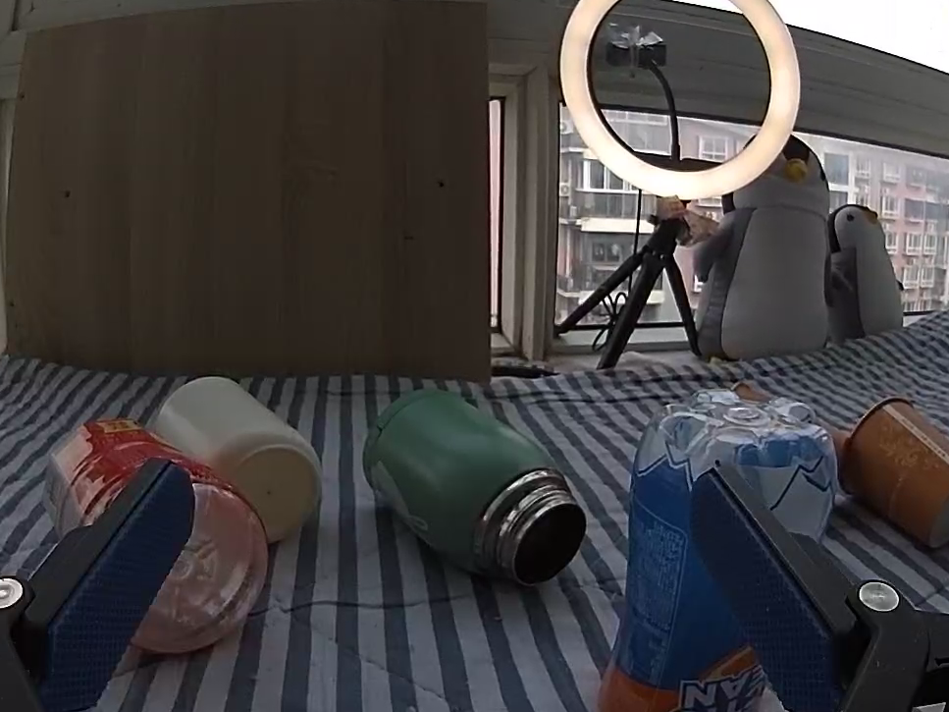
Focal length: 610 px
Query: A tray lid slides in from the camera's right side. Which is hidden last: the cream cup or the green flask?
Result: the cream cup
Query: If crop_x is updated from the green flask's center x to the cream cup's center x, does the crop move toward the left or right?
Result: left
